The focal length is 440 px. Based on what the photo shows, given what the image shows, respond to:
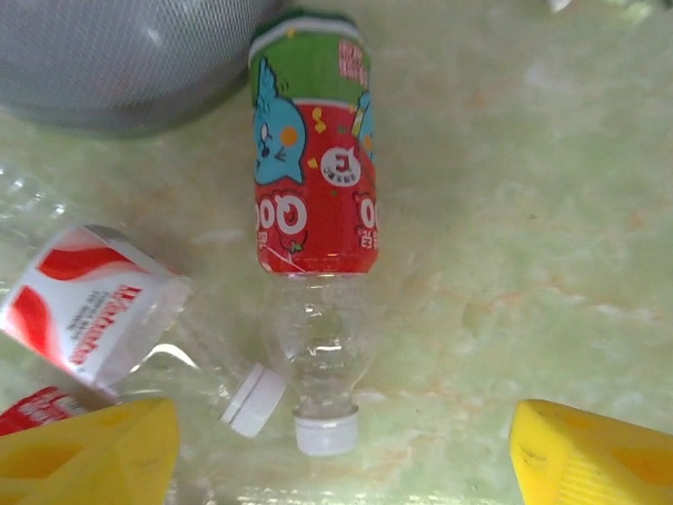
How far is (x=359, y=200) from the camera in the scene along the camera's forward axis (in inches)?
7.98

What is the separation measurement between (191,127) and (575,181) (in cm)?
23.3

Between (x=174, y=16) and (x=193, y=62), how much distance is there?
0.024 m

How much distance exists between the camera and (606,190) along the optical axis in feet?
0.876

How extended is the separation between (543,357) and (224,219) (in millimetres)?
203

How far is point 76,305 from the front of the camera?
0.181 meters

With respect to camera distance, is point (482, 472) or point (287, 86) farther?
point (482, 472)

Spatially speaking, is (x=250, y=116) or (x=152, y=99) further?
(x=250, y=116)

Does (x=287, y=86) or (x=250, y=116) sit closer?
(x=287, y=86)

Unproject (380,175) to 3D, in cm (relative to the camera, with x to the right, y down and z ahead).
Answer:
(2.6, -4.6, 25.9)

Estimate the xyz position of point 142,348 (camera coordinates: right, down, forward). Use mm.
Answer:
(-84, 42, 189)

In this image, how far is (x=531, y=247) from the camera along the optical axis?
0.854ft

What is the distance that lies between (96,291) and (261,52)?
0.130 m

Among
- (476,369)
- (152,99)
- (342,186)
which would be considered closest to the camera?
(342,186)

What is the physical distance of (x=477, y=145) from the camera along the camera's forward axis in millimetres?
265

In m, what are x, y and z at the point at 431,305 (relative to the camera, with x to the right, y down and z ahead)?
(0.055, 0.031, 0.253)

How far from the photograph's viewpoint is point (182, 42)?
0.208 metres

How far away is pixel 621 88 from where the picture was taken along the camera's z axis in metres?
0.274

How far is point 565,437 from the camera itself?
7.3cm

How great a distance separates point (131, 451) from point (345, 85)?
17.7 centimetres

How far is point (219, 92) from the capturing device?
0.802ft

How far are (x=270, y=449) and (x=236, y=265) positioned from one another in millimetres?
104

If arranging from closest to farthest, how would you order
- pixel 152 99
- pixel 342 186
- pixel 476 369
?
pixel 342 186 < pixel 152 99 < pixel 476 369
